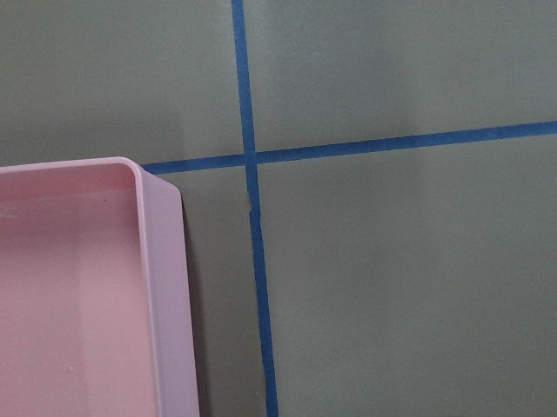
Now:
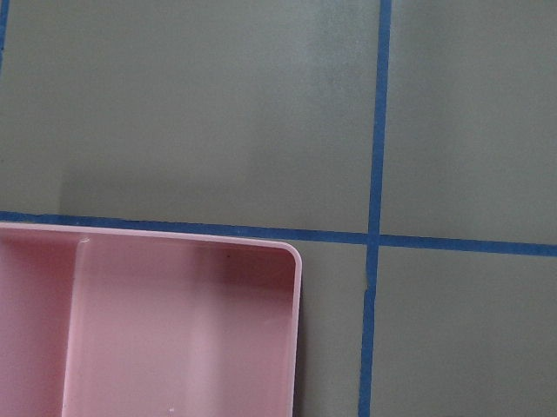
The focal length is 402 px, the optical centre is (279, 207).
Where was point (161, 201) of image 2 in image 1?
[27, 155]
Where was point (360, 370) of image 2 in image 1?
[256, 293]
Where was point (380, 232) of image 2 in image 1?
[256, 150]
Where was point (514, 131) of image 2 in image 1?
[375, 25]
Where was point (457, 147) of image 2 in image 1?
[321, 50]
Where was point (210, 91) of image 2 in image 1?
[60, 30]
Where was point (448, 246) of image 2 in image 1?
[325, 153]
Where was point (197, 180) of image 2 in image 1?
[61, 126]
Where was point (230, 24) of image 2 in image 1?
out of view
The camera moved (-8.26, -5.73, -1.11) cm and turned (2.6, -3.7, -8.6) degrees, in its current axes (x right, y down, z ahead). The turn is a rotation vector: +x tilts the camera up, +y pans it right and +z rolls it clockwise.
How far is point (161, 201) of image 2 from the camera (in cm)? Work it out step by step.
Match in image 1: (27, 155)
Lens distortion: small
With the camera's turn undone = (27, 155) rotated by (-2.6, 3.7, 8.6) degrees = (72, 141)
Parallax in x = 72 - 161 = -89 px
Pixels from centre = 72 - 279 = -207 px
Depth = (focal length * move right - pixels from centre * move ahead) / parallax = (402 * (-8.26) - (-207) * (-1.11)) / (-89) = (-3320.52 - 229.77) / (-89) = -3550.29 / (-89) = 39.9 cm
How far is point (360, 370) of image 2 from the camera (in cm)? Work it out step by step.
Match in image 1: (256, 293)
Lens distortion: small
With the camera's turn undone = (256, 293) rotated by (-2.6, 3.7, 8.6) degrees = (268, 309)
Parallax in x = 268 - 360 = -92 px
Pixels from centre = 268 - 279 = -11 px
Depth = (focal length * move right - pixels from centre * move ahead) / parallax = (402 * (-8.26) - (-11) * (-1.11)) / (-92) = (-3320.52 - 12.21) / (-92) = -3332.73 / (-92) = 36.2 cm
